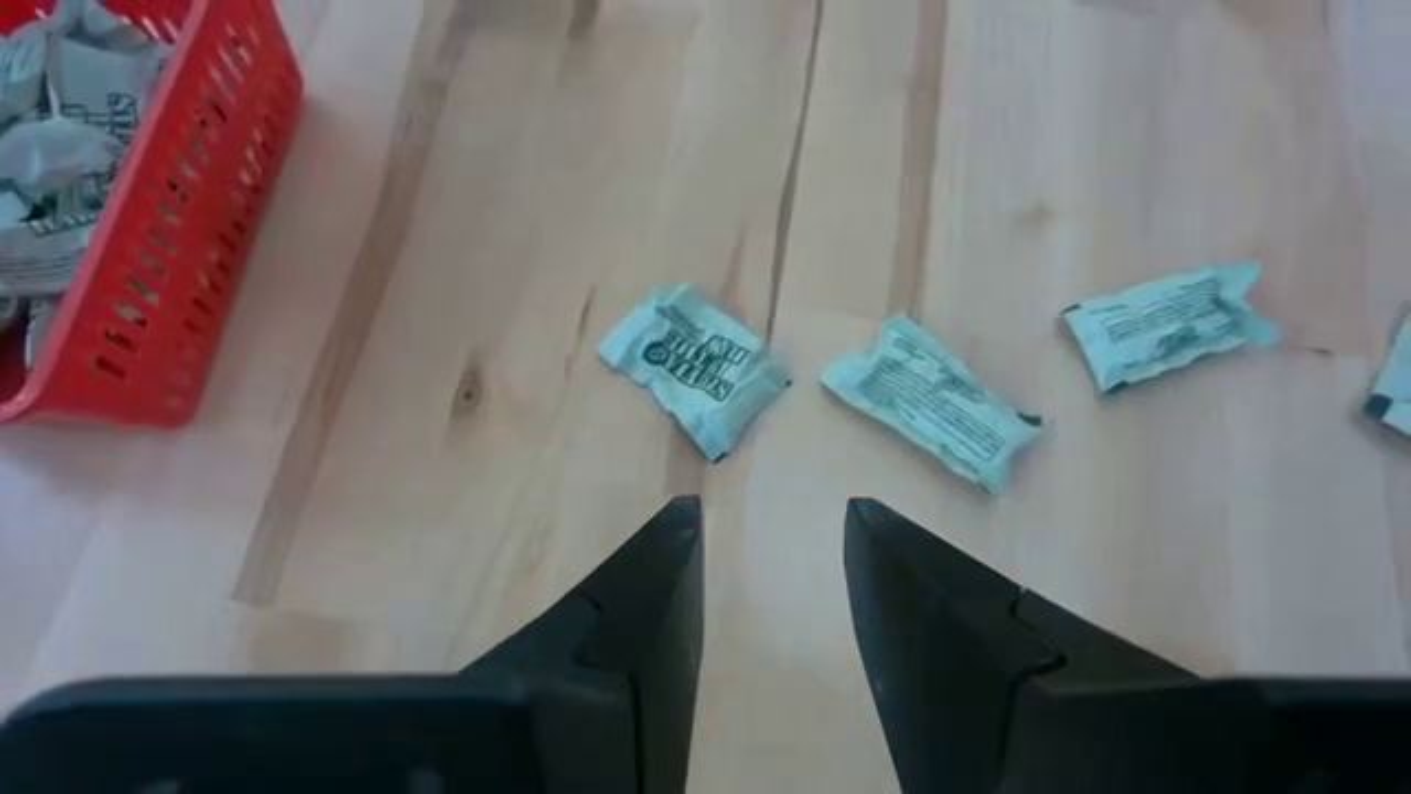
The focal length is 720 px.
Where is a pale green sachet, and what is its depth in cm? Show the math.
Position in the image: (688, 353)
Endpoints: (638, 309), (752, 416)
Span in the image = √((752 − 638)² + (416 − 309)²) = 156 px
Physical span ≈ 4.6 cm
Distance = focal length × physical span / span in the image = 720 × 4.6 / 156 = 21.2 cm
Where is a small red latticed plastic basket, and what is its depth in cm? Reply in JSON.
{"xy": [120, 373], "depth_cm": 17.4}
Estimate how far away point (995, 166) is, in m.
0.23
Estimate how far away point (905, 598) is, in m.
0.08
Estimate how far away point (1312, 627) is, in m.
0.18
